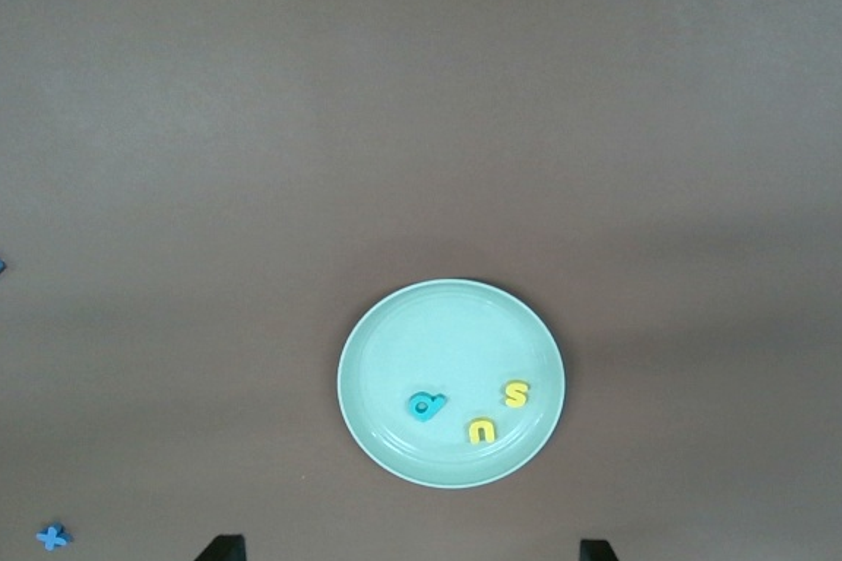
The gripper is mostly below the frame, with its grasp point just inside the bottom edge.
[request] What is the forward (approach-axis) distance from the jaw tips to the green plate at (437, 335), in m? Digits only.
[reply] 0.341
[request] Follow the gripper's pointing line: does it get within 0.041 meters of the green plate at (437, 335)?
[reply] Yep.
